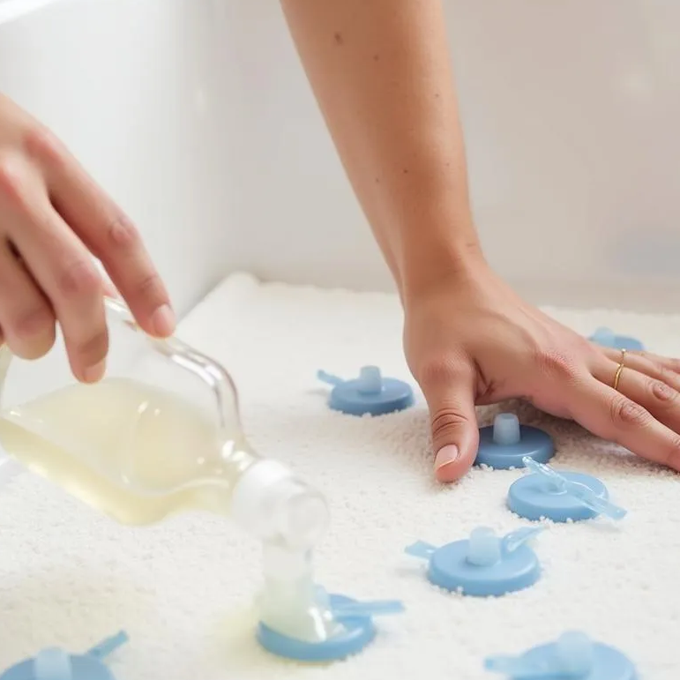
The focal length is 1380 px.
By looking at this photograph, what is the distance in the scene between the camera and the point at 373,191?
1.03m

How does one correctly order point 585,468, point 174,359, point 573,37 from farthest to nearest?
point 573,37
point 585,468
point 174,359

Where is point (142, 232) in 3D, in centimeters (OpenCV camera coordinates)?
(-17, -9, 120)

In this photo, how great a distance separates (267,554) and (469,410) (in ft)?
0.87

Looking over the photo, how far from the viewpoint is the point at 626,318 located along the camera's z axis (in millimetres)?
1237

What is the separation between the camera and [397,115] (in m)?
0.99

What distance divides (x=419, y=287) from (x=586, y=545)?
25cm

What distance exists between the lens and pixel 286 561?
2.26 ft

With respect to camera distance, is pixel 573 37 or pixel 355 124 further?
pixel 573 37

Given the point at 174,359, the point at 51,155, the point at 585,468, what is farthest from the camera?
the point at 585,468

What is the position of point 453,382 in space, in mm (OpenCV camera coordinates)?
(77, 29, 935)

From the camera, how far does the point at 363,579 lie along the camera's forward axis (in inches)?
31.2

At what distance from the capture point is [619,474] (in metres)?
0.91

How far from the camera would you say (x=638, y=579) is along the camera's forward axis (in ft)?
2.55

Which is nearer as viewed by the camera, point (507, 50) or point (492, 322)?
point (492, 322)

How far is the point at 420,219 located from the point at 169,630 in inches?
14.9

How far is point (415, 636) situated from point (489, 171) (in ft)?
2.13

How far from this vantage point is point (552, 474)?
88 cm

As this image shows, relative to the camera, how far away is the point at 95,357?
2.07 feet

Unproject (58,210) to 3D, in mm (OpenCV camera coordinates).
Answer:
(-130, -60, 637)

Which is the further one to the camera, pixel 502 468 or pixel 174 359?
pixel 502 468

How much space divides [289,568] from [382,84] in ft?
1.42

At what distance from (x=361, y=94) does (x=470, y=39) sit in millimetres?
295
